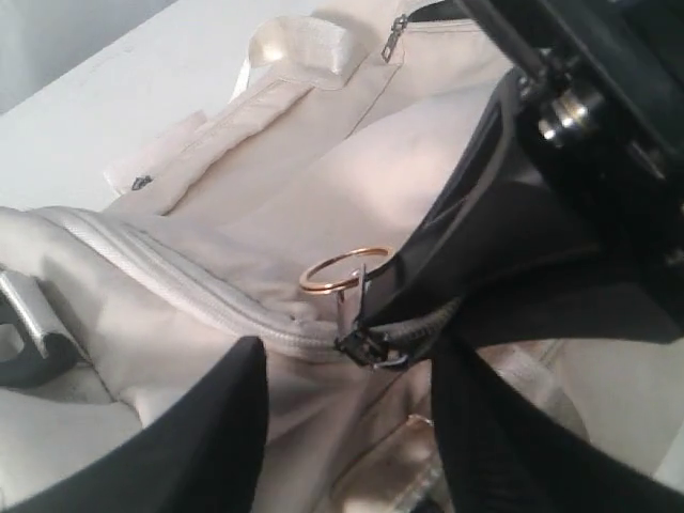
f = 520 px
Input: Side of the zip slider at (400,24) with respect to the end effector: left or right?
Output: right
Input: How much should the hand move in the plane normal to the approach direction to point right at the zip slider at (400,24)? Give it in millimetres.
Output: 45 right and 80 up
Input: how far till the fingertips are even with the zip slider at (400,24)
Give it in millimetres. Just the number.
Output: 339
